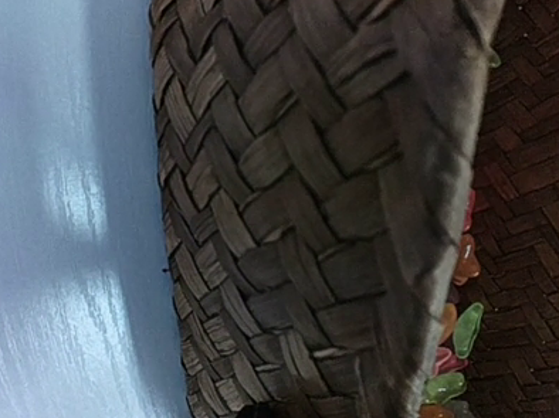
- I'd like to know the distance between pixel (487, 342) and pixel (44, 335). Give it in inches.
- Best guess: 6.1 in.
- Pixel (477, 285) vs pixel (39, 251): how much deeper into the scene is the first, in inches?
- Something like 2.8 in.
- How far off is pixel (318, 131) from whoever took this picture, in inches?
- I'd estimate 2.7 in.
